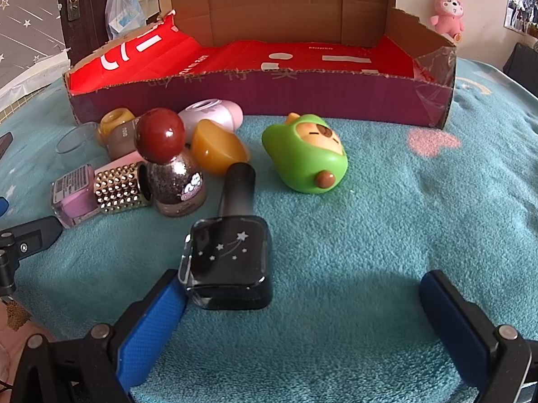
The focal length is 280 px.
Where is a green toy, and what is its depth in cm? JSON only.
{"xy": [307, 153], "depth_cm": 13.0}
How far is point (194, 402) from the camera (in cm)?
7.1
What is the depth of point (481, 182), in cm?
15.5
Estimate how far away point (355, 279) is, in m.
0.110
